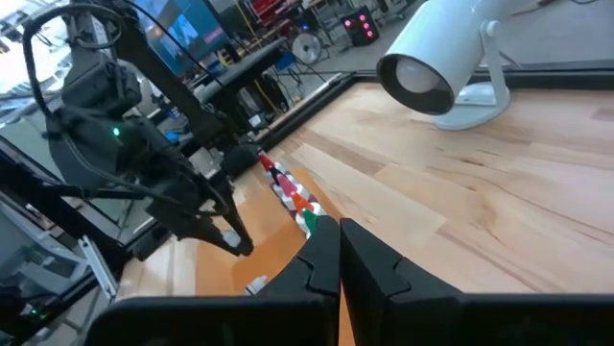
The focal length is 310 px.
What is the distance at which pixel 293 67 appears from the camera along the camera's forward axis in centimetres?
494.3

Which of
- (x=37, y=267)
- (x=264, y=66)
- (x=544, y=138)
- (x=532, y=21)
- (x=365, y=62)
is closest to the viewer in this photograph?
(x=544, y=138)

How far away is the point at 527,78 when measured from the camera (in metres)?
0.407

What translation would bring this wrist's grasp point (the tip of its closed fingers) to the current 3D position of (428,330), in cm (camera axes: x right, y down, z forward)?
(0.6, 0.3, -6.6)

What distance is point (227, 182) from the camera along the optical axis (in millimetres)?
390

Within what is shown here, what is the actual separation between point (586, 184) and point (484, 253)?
0.355 feet

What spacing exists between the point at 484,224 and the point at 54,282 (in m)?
2.364

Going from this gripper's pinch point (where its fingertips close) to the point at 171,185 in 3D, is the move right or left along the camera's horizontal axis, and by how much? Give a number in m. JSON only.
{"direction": "left", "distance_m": 0.154}

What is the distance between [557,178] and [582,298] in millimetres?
328

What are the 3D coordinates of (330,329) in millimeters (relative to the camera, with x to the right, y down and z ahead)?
(3, 19, 39)

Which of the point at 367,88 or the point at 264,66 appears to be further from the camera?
the point at 264,66

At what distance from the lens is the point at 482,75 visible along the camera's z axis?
472 millimetres

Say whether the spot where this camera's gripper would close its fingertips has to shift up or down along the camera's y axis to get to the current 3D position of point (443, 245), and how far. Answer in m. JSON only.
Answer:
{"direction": "down", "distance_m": 0.050}

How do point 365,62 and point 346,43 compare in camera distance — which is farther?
point 346,43

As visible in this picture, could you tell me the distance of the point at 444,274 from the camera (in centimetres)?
28.1

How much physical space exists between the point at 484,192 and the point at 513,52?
252.6 cm

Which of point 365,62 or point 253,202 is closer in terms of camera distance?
point 253,202

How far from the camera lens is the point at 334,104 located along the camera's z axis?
773 mm

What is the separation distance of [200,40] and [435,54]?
1070mm

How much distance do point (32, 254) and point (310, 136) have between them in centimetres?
214.0

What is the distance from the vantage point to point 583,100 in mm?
346

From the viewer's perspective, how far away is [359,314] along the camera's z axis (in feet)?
0.259

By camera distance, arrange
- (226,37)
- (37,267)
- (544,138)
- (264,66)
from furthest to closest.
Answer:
1. (37,267)
2. (264,66)
3. (226,37)
4. (544,138)

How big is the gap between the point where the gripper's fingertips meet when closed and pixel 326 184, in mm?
402

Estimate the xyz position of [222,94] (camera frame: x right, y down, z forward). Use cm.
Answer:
(-35.4, -33.0, 127.7)

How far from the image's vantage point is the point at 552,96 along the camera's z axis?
0.378 metres

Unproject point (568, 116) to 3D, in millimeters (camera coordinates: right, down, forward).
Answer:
(286, -64, 340)
